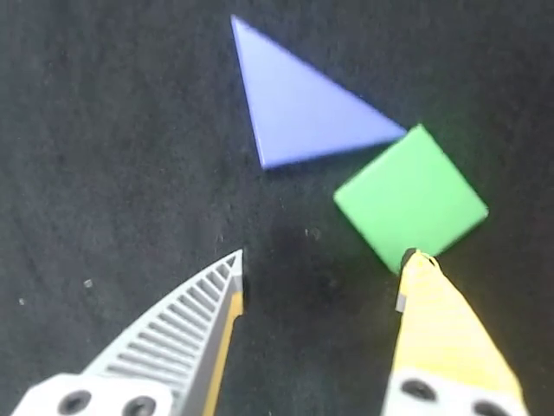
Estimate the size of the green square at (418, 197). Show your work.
Physical size ≈ 3.7 cm
Endpoints: (366, 240), (456, 167)
Size in the image = √((456 − 366)² + (240 − 167)²) = 116 px
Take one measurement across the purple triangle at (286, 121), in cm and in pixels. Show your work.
Physical size ≈ 3.5 cm
Endpoints: (260, 162), (319, 73)
Size in the image = √((319 − 260)² + (162 − 73)²) = 107 px
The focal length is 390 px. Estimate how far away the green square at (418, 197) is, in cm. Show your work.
Distance from the camera = focal length × physical size / size in the image = 390 × 3.7 / 116 = 12.4 cm
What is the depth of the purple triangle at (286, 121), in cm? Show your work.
Distance from the camera = focal length × physical size / size in the image = 390 × 3.5 / 107 = 12.8 cm
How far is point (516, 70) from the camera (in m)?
0.129
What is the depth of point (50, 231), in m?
0.140
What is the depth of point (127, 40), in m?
0.134
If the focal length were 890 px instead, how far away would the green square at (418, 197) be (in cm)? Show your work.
Distance from the camera = focal length × physical size / size in the image = 890 × 3.7 / 116 = 28.4 cm
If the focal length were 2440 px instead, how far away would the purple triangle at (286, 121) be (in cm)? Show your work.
Distance from the camera = focal length × physical size / size in the image = 2440 × 3.5 / 107 = 79.8 cm
